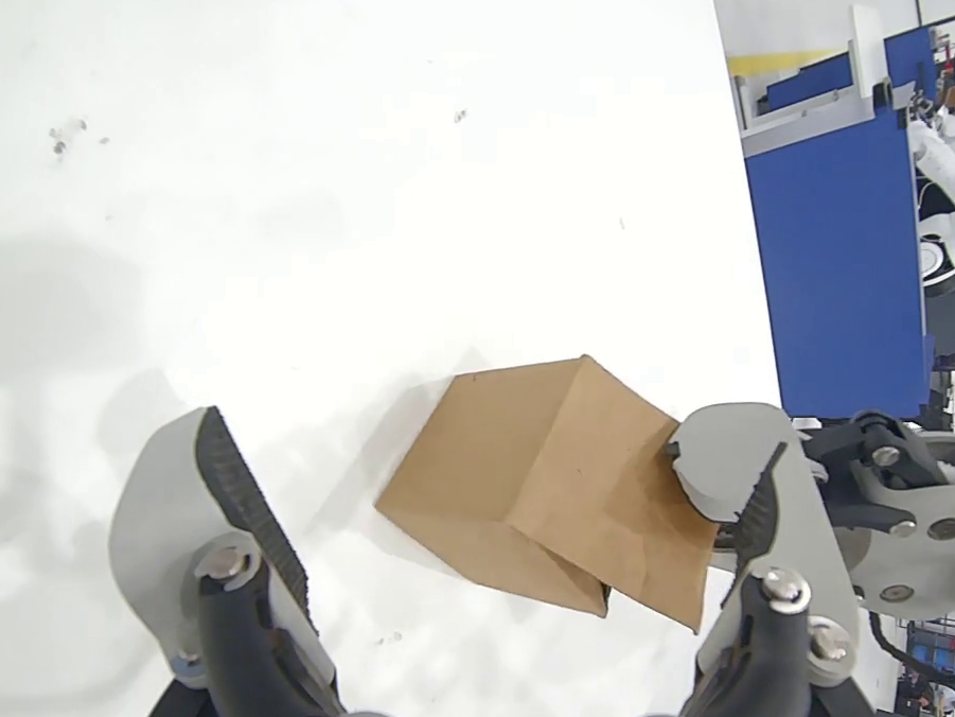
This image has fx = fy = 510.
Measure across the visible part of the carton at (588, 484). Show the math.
Actual size ≈ 12.6 cm
Edge pixels: (415, 441), (696, 512)
Size in pixels = √((696 − 415)² + (512 − 441)²) = 290 px
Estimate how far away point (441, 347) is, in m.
0.252
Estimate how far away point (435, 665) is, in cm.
25.3
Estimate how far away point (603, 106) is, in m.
0.352
